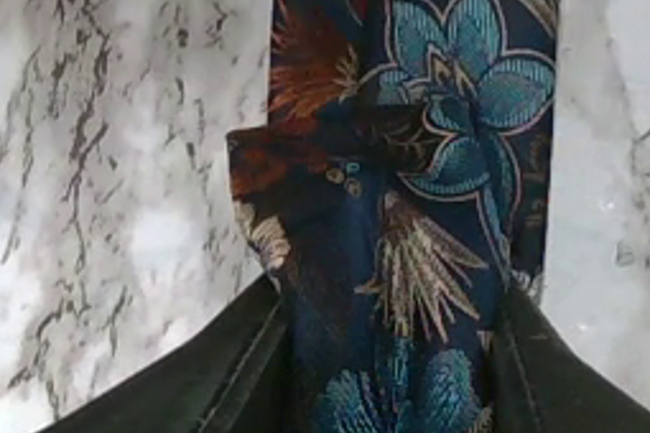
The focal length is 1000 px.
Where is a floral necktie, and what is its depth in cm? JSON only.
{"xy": [391, 182], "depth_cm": 12.4}
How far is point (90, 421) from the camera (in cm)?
8.7
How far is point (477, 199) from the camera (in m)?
0.126
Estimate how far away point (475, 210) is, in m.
0.125
